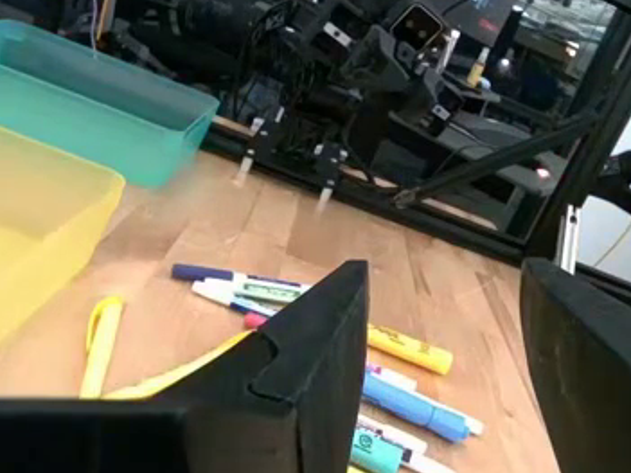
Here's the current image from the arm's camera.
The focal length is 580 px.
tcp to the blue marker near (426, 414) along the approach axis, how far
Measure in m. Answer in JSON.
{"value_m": 0.227}

